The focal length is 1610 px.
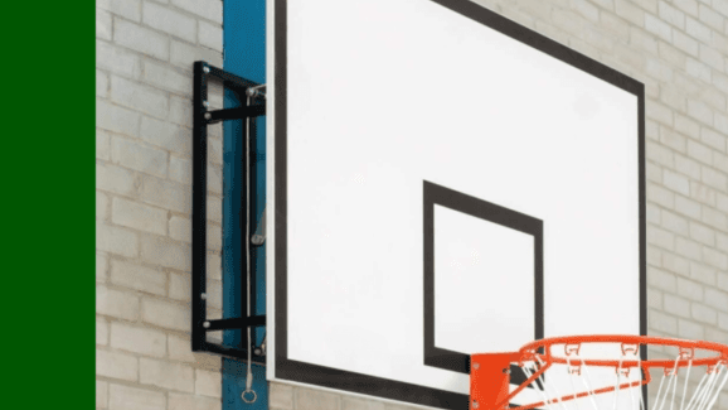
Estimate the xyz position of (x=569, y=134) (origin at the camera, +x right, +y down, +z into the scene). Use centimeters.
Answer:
(62, -21, 485)

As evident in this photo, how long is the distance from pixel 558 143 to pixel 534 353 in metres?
0.75

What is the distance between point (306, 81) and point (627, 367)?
130 centimetres

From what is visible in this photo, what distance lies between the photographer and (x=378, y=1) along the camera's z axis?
4.35m

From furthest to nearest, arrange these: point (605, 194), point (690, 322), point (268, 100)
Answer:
point (690, 322) > point (605, 194) > point (268, 100)

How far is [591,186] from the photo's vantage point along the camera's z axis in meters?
4.91

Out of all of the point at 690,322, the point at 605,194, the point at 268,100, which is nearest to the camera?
the point at 268,100

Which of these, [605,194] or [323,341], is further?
[605,194]

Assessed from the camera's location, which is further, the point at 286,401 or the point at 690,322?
the point at 690,322

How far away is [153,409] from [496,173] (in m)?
1.17

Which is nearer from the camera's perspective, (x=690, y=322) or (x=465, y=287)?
(x=465, y=287)

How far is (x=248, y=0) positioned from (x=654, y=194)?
7.10ft

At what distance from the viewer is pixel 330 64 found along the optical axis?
420 cm

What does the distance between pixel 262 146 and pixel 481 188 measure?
2.10 feet

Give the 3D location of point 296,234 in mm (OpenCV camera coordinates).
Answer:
(-168, 72, 4035)

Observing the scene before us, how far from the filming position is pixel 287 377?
3.90 metres

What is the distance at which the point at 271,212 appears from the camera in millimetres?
3979

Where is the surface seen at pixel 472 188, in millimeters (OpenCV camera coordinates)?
(307, -46, 4541)

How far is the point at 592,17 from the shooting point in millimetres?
6140

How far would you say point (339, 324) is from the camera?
4097 mm

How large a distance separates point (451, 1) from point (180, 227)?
993 mm

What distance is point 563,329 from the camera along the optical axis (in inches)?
186

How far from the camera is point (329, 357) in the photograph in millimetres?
4036
